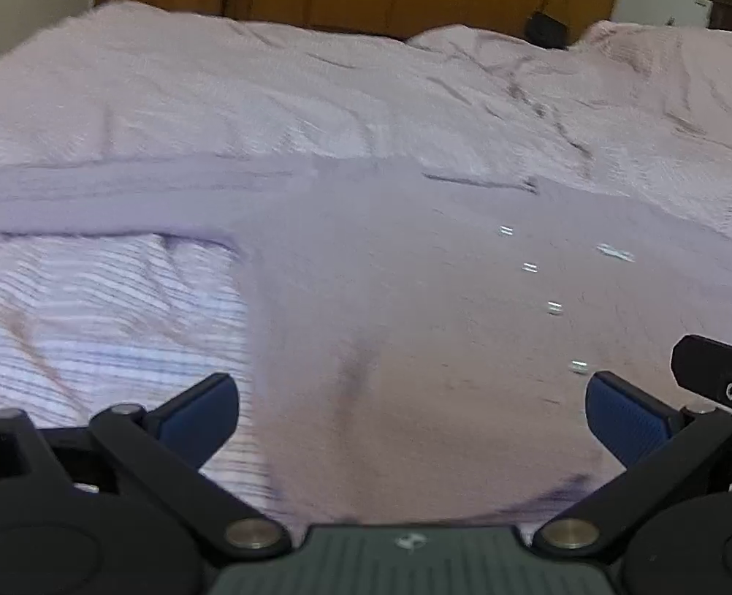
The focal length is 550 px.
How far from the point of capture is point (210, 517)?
69 millimetres

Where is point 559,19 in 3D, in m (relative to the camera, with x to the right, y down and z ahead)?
(1.075, -1.563, 2.658)

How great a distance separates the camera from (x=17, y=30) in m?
2.181

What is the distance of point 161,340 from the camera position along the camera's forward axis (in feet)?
1.032

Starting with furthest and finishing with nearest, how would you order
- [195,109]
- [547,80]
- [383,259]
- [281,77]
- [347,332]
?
[547,80], [281,77], [195,109], [383,259], [347,332]

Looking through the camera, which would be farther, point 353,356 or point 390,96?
point 390,96

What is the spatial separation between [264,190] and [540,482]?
378mm

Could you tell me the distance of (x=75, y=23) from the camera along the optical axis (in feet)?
3.605

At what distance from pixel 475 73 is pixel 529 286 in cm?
94.6

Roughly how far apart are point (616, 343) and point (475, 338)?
0.388 feet

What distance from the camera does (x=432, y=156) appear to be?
69.3 centimetres

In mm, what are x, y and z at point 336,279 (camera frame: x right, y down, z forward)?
(-22, -13, 408)

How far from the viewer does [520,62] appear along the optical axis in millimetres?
1330

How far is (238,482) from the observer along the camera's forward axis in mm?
249

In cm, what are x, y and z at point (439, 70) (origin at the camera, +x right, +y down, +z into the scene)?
(16.4, -52.0, 117.1)

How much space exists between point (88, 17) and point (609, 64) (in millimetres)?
1486

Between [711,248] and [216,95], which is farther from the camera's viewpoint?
[216,95]

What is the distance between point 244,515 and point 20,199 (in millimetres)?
472

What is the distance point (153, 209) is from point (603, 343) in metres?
0.388

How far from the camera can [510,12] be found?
262.9 cm

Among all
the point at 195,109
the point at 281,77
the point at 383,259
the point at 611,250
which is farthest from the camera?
the point at 281,77

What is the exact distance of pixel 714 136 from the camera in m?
1.021

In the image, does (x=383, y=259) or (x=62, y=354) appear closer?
(x=62, y=354)
